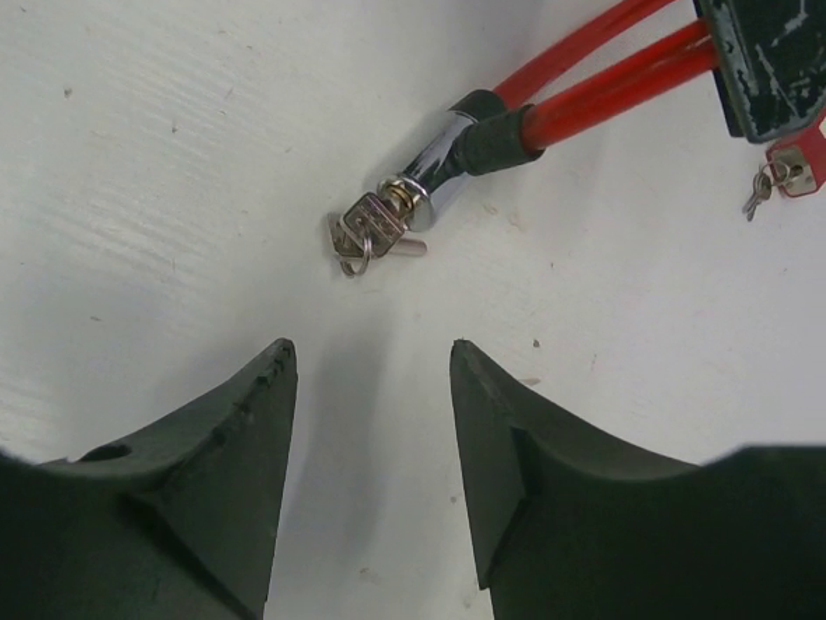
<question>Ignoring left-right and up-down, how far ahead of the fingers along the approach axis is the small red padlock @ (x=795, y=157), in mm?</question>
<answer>176 mm from the fingertips.</answer>
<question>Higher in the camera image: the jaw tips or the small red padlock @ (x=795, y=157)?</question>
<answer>The small red padlock @ (x=795, y=157) is higher in the camera image.</answer>
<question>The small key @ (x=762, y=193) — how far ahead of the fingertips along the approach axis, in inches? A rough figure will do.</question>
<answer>6 in.</answer>
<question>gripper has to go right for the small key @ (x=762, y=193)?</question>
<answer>Yep</answer>
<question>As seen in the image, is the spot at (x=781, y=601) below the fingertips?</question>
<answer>Yep.</answer>
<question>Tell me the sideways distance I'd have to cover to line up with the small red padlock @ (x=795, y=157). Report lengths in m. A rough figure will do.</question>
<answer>About 0.24 m right.</answer>
